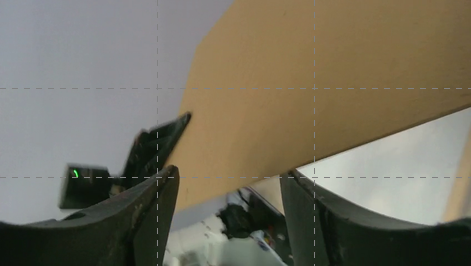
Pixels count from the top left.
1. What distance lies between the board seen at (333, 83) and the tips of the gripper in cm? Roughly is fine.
8 centimeters
